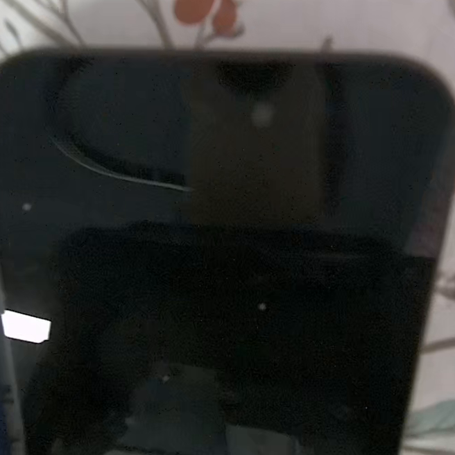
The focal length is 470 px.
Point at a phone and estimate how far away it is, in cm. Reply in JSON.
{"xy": [220, 197], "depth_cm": 7.1}
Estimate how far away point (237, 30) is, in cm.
7.2
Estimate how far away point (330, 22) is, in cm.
7.0
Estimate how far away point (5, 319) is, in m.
0.081
